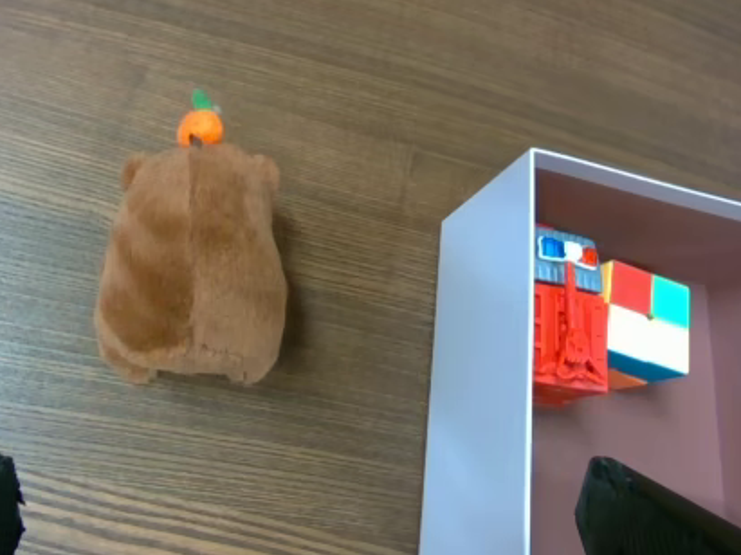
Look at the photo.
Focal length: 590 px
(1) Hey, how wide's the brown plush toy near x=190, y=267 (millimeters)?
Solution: about 69 mm
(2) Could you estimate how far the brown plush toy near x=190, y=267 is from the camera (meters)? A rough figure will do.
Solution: about 0.22 m
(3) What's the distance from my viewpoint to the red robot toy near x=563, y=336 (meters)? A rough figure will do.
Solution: about 0.26 m
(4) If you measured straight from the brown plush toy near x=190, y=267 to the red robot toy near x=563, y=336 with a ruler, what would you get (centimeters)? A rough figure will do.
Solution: about 17 cm
